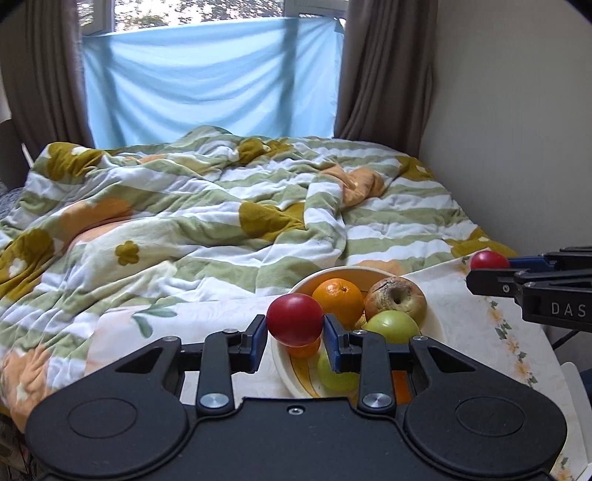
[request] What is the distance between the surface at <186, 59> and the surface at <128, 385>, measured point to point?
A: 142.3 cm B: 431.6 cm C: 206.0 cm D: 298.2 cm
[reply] A
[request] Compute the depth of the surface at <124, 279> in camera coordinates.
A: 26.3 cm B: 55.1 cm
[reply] B
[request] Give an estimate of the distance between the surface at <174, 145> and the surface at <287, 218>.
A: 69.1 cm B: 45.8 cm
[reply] A
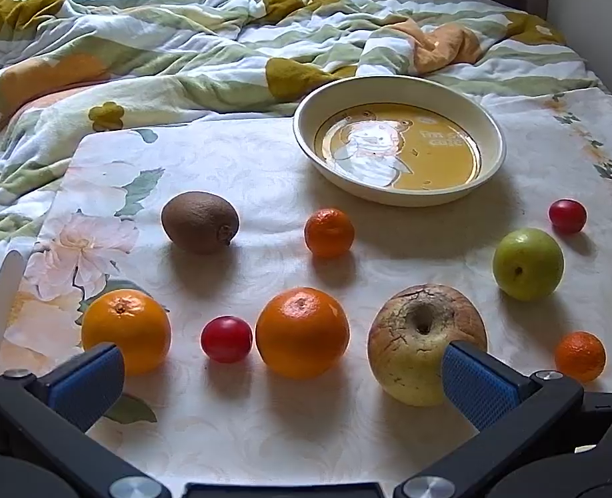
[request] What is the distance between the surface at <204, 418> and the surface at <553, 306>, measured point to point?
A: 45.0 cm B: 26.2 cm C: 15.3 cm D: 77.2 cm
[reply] B
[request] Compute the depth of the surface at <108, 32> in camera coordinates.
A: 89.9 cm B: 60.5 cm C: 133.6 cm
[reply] A
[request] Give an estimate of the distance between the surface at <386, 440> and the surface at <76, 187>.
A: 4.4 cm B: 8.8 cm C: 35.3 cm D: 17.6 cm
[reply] C
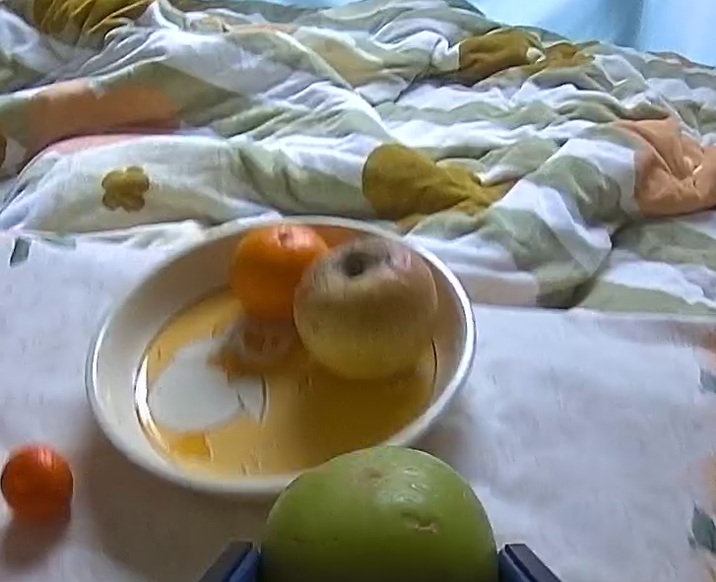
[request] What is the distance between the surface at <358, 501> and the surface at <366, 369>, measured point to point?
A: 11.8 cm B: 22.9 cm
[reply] B
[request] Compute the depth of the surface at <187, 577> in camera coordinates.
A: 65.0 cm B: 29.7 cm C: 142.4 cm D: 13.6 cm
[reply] B
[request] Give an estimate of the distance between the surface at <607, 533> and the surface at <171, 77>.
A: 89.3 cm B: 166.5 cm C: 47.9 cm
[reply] A
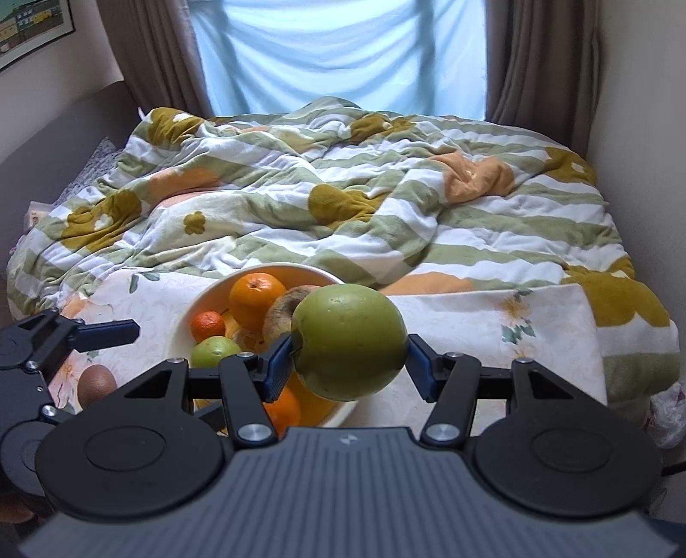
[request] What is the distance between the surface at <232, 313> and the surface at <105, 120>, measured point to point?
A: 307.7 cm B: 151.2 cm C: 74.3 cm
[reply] B
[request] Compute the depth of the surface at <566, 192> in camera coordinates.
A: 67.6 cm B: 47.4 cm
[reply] A
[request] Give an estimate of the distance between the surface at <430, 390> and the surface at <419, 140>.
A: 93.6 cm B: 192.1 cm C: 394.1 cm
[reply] A
